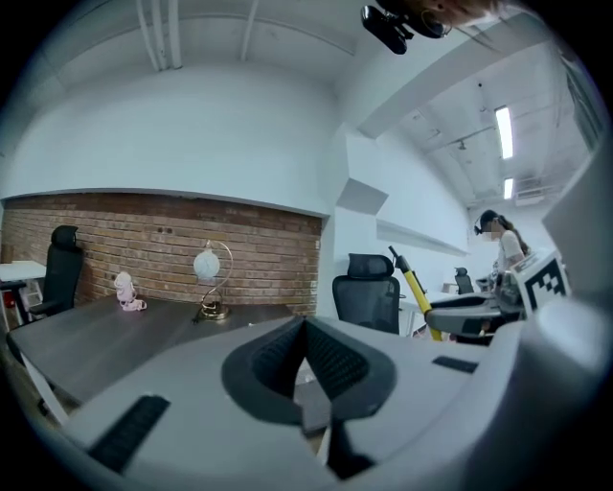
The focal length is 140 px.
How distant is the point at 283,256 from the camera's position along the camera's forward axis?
3.290 feet

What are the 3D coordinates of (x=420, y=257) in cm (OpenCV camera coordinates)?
(165.6, 18.0, 177.8)

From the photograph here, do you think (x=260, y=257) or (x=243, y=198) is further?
(x=260, y=257)

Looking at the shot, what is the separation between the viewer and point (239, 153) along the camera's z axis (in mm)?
790

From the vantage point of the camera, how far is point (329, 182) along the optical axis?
1.043 metres

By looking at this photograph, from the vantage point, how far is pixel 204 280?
0.786 m

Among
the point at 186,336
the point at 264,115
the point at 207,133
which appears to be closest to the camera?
the point at 186,336

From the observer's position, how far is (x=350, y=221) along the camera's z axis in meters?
1.019

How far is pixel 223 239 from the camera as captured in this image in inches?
33.63

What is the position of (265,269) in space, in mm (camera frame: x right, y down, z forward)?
(-270, 168, 948)

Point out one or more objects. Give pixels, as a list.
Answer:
- person (504, 241)

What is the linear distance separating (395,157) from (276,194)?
1.691 m

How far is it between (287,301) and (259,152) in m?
1.043

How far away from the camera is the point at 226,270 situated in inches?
33.36

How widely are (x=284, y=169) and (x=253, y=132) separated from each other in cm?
36.2

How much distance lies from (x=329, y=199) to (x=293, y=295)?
29.37 inches

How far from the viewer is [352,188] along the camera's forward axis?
35.74 inches

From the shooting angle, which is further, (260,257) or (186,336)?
(260,257)
